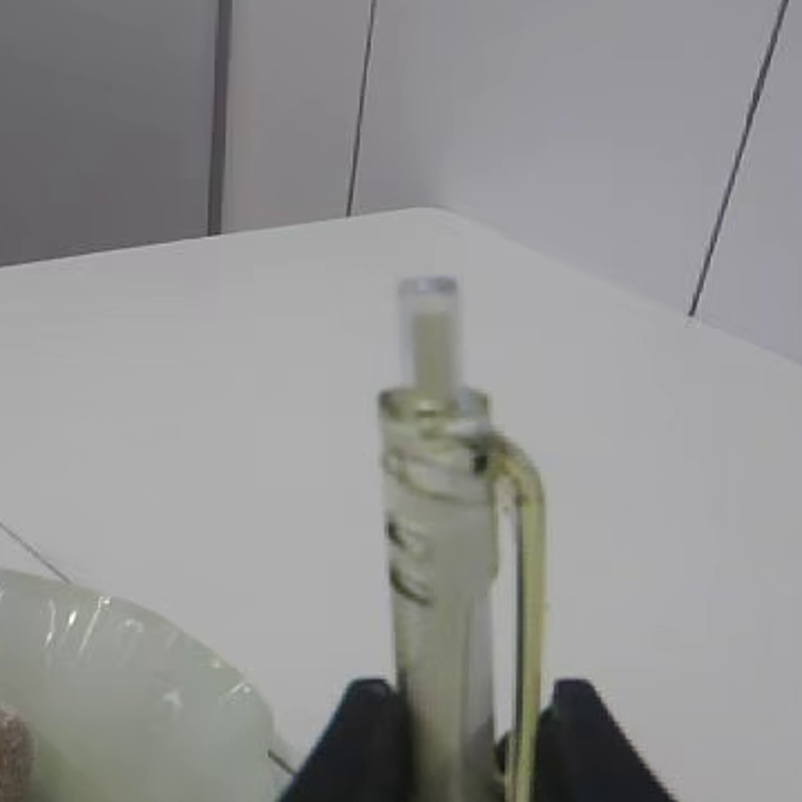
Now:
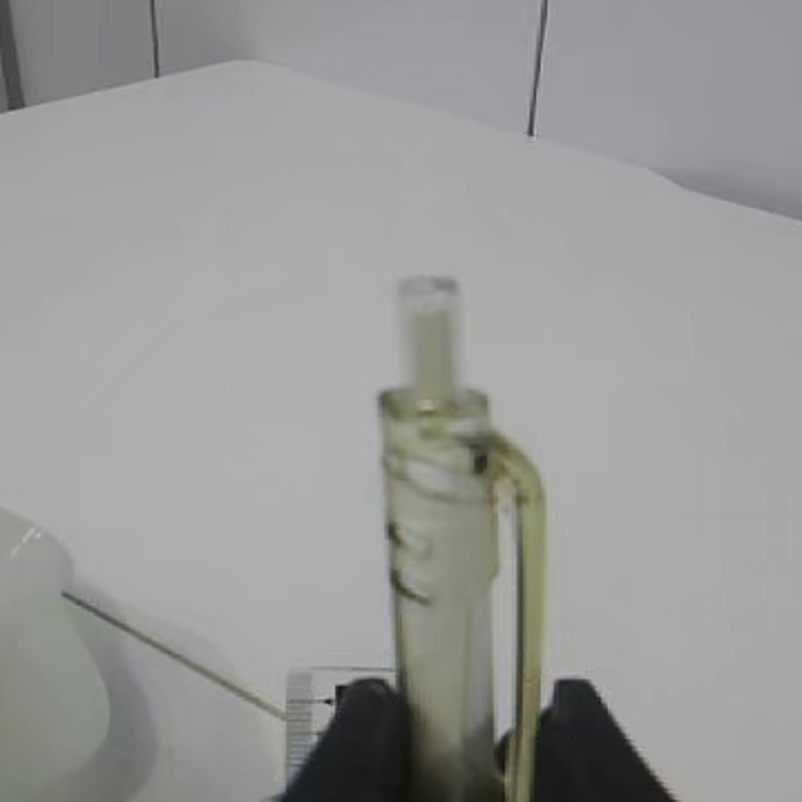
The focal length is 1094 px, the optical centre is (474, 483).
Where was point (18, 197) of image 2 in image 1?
[225, 324]
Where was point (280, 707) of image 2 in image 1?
out of view
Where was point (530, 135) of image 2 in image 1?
[692, 315]
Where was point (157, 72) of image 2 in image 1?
[349, 209]
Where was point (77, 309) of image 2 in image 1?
[269, 442]
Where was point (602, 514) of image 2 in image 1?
[739, 725]
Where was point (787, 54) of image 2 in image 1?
out of view
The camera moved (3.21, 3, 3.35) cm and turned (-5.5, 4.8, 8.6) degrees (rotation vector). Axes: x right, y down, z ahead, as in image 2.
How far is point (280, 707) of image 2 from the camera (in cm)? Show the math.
In image 1: out of view, so can't triangulate
Depth by eye ≈ 35.2 cm
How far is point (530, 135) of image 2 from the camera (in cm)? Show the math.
In image 1: (692, 315)
Lens distortion: small
Without the rotation = (692, 315) rotated by (5.5, -4.8, -8.6) degrees = (566, 184)
Shift in y = 184 - 135 = 49 px
Pixels from centre = 184 - 483 = -299 px
Depth = (focal length * move down - pixels from centre * move ahead) / shift = (1094 * 3 - (-299) * 3.35) / 49 = (3282 - (-1001.65)) / 49 = 4283.65 / 49 = 87.4 cm
